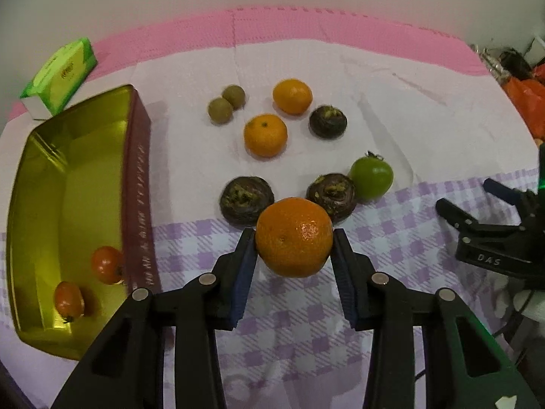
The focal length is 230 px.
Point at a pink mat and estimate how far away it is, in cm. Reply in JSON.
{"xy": [333, 26], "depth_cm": 34.1}
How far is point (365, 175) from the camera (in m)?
0.178
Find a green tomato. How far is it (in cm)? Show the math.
Pixel: (371, 175)
Edges: (355, 160), (382, 195)
Size in the image = √((382 - 355)² + (195 - 160)²) = 44 px
True size ≈ 3.6 cm
Distance from the camera = focal length · true size / size in the image = 230 · 3.6 / 44 = 18.8 cm
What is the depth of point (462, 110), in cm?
28.8
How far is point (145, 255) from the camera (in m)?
0.131
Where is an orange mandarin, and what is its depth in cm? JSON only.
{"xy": [293, 236], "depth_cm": 10.0}
